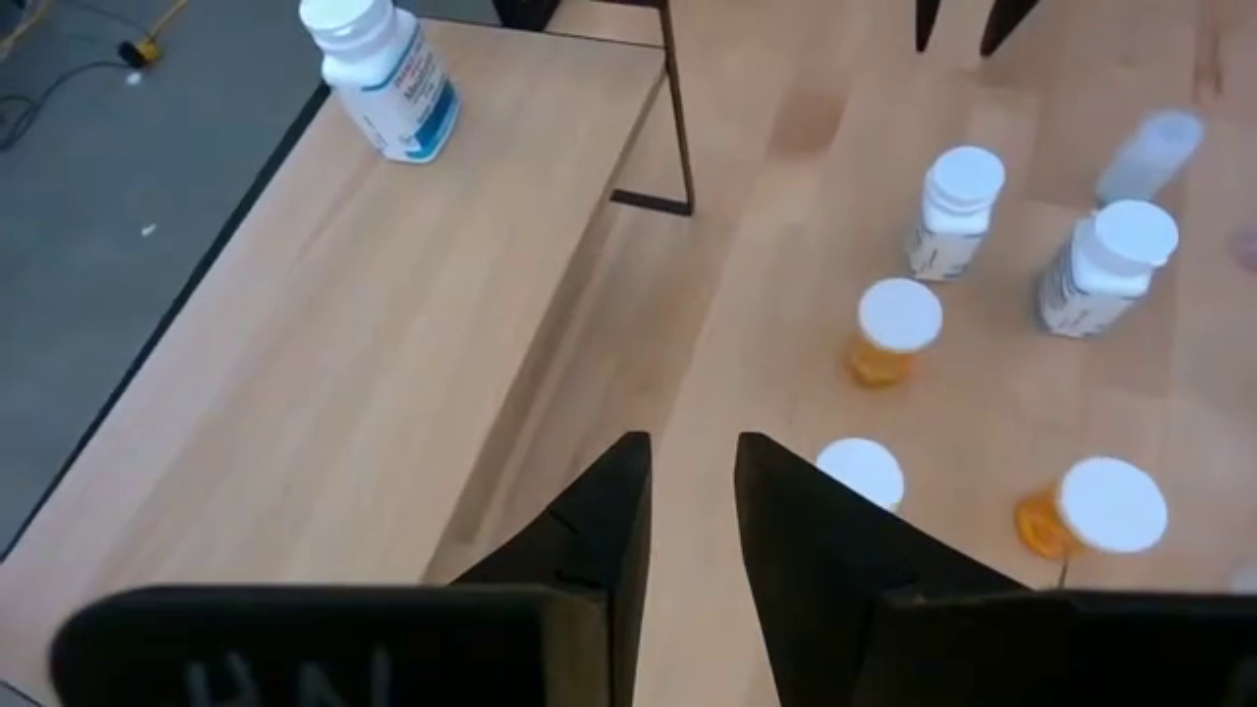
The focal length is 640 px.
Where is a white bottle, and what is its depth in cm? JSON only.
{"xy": [385, 77], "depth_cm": 30.9}
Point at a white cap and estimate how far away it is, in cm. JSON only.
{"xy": [1110, 501], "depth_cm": 30.2}
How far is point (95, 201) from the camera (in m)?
1.807
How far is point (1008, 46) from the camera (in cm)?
51.4
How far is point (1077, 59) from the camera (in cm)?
49.7
